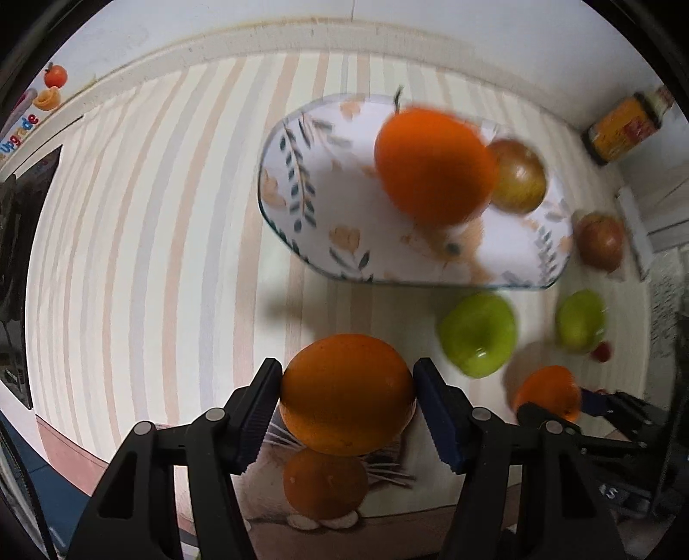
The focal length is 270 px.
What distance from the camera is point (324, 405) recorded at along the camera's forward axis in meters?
0.093

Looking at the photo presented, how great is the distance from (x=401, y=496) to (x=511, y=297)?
0.190 metres

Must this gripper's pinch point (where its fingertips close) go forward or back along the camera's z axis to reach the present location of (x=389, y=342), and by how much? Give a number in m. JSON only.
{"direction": "forward", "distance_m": 0.049}

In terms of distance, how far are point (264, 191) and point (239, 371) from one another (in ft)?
0.403

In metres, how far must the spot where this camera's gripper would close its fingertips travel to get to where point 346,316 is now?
0.052

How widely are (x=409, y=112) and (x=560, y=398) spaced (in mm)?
209

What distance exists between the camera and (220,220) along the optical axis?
0.179 meters

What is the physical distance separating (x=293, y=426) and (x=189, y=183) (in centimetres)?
20.1

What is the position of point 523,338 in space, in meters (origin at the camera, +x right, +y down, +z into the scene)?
(0.154, 0.040, 0.189)

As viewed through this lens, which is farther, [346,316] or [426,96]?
[426,96]

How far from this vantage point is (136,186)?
175 mm

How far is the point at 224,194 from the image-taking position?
7.14 inches

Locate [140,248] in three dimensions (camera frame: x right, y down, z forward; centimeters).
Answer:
(-17.4, -3.7, 17.0)

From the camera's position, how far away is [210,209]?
0.179 metres

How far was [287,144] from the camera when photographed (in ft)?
0.551

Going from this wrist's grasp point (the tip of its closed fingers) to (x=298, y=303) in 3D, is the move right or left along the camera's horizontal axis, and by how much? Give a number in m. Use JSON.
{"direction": "left", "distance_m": 0.032}

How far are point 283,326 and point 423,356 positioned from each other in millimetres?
100

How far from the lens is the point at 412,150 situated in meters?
0.125

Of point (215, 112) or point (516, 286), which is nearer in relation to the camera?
point (516, 286)

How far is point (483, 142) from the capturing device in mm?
126

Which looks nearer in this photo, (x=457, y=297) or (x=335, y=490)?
(x=335, y=490)

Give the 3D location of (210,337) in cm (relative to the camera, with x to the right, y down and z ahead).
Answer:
(-9.7, 3.2, 16.9)

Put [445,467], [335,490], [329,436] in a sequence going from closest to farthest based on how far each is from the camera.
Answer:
1. [329,436]
2. [335,490]
3. [445,467]

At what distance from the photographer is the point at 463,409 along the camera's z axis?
0.074 m

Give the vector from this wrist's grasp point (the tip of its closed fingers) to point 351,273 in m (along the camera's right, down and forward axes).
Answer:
(0.003, -0.046, 0.026)

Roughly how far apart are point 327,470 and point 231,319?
118 mm

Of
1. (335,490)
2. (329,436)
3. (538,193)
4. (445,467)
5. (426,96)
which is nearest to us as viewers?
(329,436)
